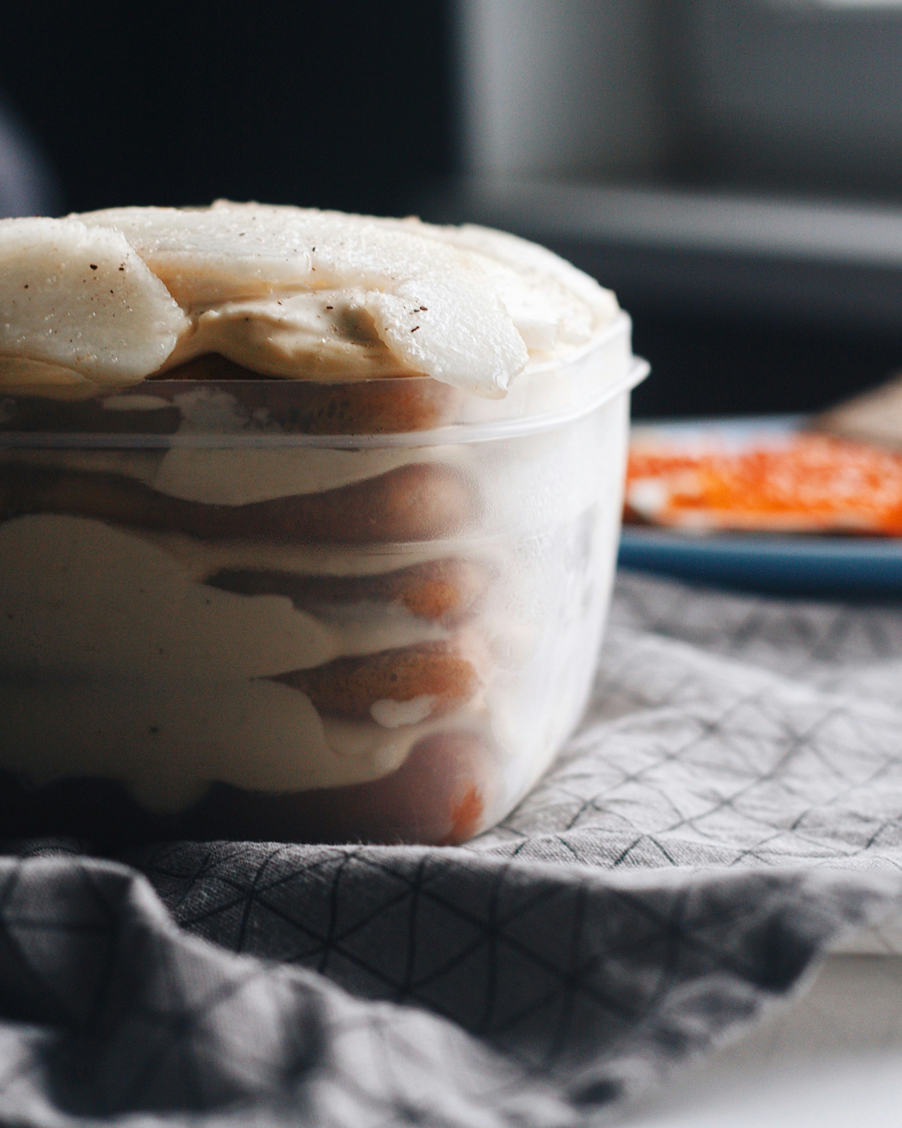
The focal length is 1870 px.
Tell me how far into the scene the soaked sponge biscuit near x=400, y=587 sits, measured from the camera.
17.8in
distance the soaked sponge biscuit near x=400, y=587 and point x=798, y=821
5.3in
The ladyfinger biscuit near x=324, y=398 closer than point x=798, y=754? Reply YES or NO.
YES
